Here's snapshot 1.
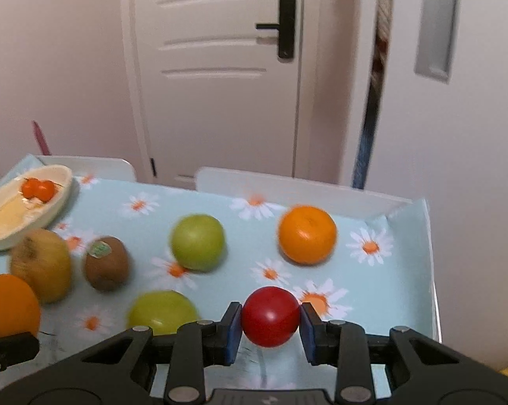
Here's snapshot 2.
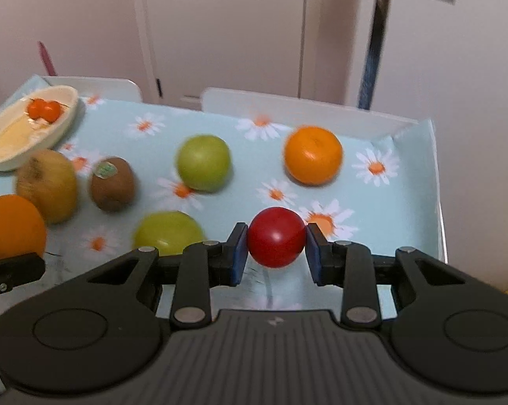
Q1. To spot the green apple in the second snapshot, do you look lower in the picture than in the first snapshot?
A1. no

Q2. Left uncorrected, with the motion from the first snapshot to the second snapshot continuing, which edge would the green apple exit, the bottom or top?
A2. top

